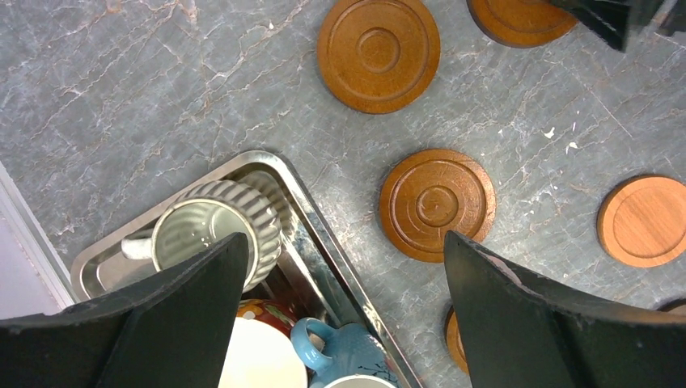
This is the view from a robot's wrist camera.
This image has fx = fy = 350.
<question>How far in front of the tool tip does the square metal tray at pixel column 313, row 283 sit along the gripper's pointing direction, ignoring sideways offset in inches?</question>
<answer>3.0</answer>
<question>What's the camera's distance to the blue cup in inches?</question>
<answer>11.1</answer>
<question>From the wrist camera, does the square metal tray show up left or right of the gripper?</question>
<answer>left</answer>
